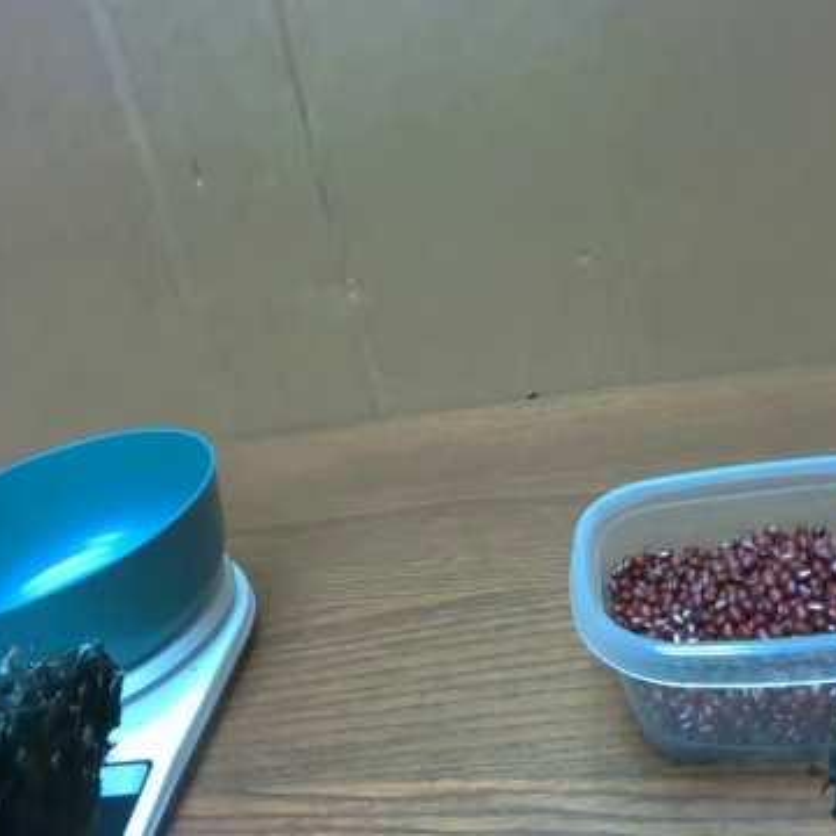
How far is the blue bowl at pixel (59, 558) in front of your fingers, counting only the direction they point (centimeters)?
Approx. 28.4 cm
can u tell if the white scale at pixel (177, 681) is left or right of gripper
Left
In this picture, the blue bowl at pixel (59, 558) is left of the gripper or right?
Left
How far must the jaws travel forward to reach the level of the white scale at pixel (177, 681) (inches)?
Approx. 7.8 in
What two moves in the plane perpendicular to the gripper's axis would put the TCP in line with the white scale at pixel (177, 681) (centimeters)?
14.9 cm to the left, 19.2 cm down
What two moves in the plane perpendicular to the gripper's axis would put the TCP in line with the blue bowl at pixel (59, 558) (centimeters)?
24.9 cm to the left, 18.3 cm down
